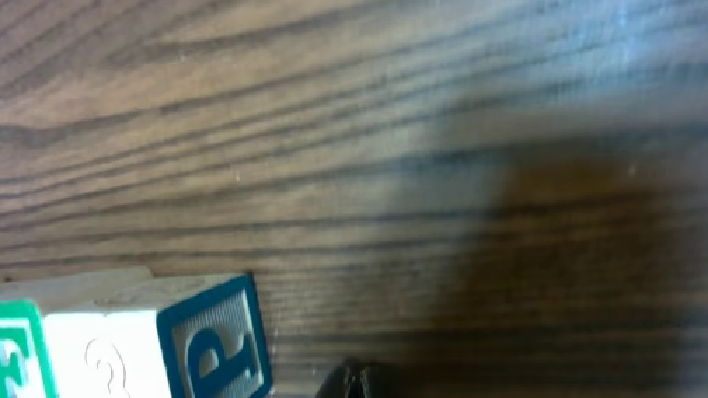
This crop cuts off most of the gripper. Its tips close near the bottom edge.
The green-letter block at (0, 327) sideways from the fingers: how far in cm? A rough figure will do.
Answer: Maybe 7 centimeters left.
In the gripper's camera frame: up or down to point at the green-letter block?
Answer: In the picture, up.
